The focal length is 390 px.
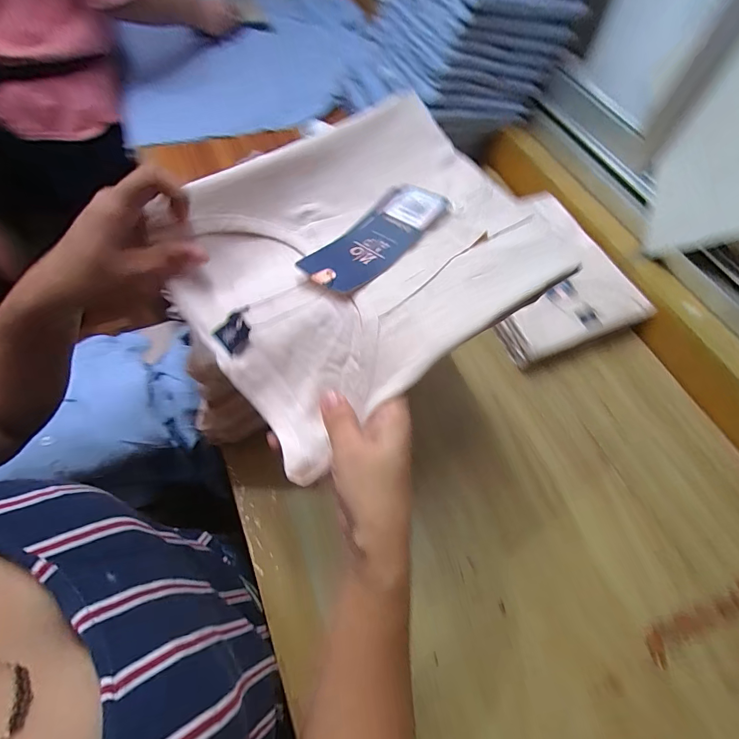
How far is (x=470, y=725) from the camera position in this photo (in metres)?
0.34

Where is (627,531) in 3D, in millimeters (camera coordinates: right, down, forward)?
(304, 191, 449)

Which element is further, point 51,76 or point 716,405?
point 51,76

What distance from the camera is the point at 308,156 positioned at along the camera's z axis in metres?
0.29

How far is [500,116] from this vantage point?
710 millimetres

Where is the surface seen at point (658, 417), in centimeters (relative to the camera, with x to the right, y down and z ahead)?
(37.9, 6.4, 50.1)

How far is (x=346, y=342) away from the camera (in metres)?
0.25

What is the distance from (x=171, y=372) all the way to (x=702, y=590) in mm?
720

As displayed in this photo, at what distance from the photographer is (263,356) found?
254 millimetres

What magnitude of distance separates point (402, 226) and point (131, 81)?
98.2 centimetres

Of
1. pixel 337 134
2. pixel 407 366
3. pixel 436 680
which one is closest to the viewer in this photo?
pixel 407 366

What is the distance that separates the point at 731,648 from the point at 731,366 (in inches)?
13.01

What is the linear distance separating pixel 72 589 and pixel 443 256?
0.29 metres

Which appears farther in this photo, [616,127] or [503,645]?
[616,127]

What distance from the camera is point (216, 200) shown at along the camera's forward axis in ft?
0.89

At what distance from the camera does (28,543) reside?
19.8 centimetres

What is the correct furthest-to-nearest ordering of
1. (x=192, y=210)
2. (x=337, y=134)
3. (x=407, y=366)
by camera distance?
(x=337, y=134)
(x=192, y=210)
(x=407, y=366)

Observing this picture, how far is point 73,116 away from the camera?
80.0cm

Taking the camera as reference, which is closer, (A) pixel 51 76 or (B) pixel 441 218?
(B) pixel 441 218

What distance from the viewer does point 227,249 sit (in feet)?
0.93

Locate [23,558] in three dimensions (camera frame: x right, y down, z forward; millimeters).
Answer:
(-170, 93, 194)

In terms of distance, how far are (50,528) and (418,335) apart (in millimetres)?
230

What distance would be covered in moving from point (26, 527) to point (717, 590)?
2.026ft
